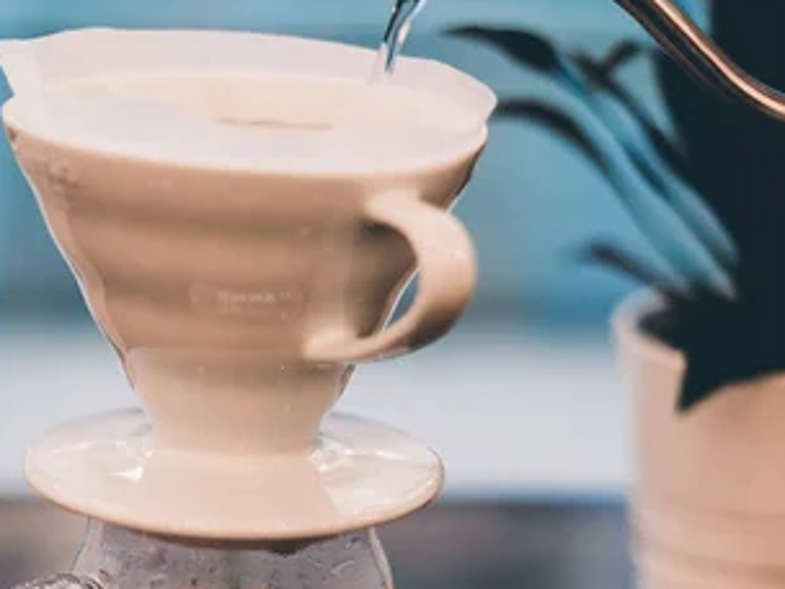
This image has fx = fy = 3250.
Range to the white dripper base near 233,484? It's about 77.5 centimeters away.
